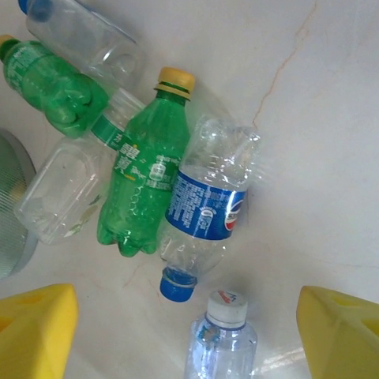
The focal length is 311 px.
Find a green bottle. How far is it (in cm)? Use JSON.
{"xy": [141, 181], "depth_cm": 24.7}
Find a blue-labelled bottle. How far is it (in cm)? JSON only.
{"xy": [204, 207], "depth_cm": 22.6}
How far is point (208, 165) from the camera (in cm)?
22.0
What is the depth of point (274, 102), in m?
0.25
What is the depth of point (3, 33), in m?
0.41
